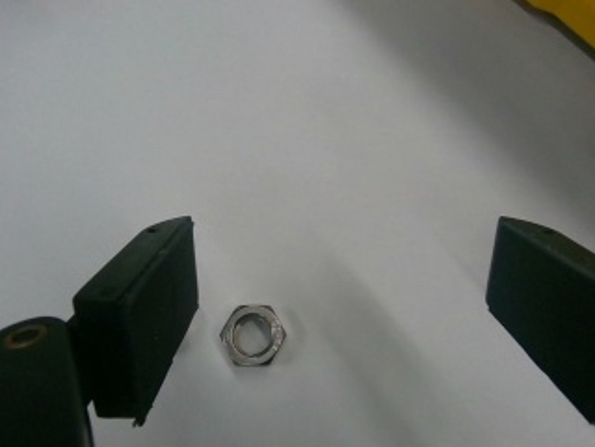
Operator: Depth check: is the spot at pixel (164, 397) in front of the spot at pixel (519, 228) from the camera's point of view?
A) No
B) Yes
Robot: A
Operator: Figure out whether the spot at pixel (73, 36) or the nut located at (253, 334) is nearer the camera.
A) the nut located at (253, 334)
B) the spot at pixel (73, 36)
Robot: A
Operator: How far does the spot at pixel (240, 306) lie from the point of view of this shot?
A) 24.3 cm
B) 14.5 cm
Robot: B
Operator: i need the depth for the spot at pixel (259, 356)
A) 6.8 cm
B) 14.0 cm
Robot: B
Operator: Is the spot at pixel (540, 300) or the spot at pixel (183, 213) the nearer one?
A) the spot at pixel (183, 213)
B) the spot at pixel (540, 300)
Robot: B
